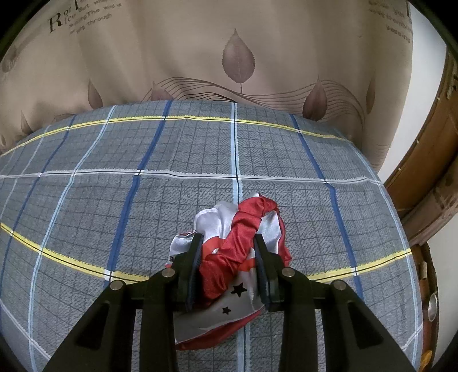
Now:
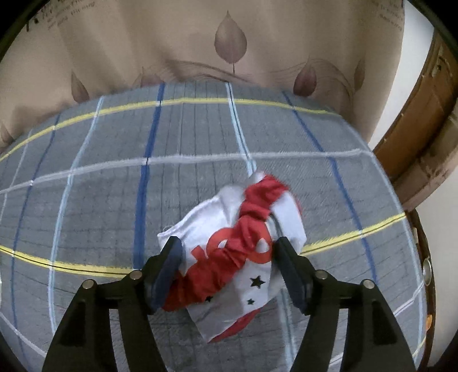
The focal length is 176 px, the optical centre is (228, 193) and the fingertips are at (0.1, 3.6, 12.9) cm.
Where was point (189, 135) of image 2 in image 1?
[184, 152]
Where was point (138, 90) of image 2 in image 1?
[147, 104]
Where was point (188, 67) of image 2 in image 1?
[196, 84]
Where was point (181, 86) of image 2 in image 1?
[187, 104]
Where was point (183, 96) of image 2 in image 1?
[187, 113]
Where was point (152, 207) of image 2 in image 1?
[134, 216]
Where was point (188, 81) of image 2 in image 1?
[195, 99]
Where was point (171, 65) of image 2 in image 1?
[180, 82]
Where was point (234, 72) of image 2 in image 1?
[241, 92]
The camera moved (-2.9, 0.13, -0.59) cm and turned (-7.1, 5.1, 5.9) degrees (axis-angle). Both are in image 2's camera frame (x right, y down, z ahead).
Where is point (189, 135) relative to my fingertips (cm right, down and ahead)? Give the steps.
Match in image 1: (184, 152)
Lens distortion: small
Without the rotation = (184, 152) rotated by (7.1, -5.1, -5.9) degrees = (159, 133)
Shift in x = 159 - 189 = -30 px
Pixels from centre = 159 - 228 = -69 px
Depth = (focal length · move right - pixels from centre · move ahead) / shift = (176 · (-2.9) - (-69) · (-0.59)) / (-30) = (-510.4 - 40.71) / (-30) = -551.11 / (-30) = 18.4 cm
Right of the camera ≈ -4.3 cm
Down from the camera ≈ -6.5 cm
From the fingertips = (right, down, depth) - fingertips = (-4.3, -6.5, 18.4) - (0.1, 3.6, 12.9) = (-4.4, -10.1, 5.5) cm
Between the fingers? no
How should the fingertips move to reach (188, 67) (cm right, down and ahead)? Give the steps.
Match in image 1: (196, 84)
Lens distortion: significant, but it mostly cancels in the depth
Without the rotation = (196, 84) rotated by (7.1, -5.1, -5.9) degrees = (162, 53)
Shift in x = 162 - 188 = -26 px
Pixels from centre = 162 - 228 = -66 px
Depth = (focal length · move right - pixels from centre · move ahead) / shift = (176 · (-2.9) - (-66) · (-0.59)) / (-26) = (-510.4 - 38.94) / (-26) = -549.34 / (-26) = 21.1 cm
Right of the camera ≈ -6.0 cm
Down from the camera ≈ -19.2 cm
From the fingertips = (right, down, depth) - fingertips = (-6.0, -19.2, 21.1) - (0.1, 3.6, 12.9) = (-6.1, -22.8, 8.2) cm
Between the fingers? no
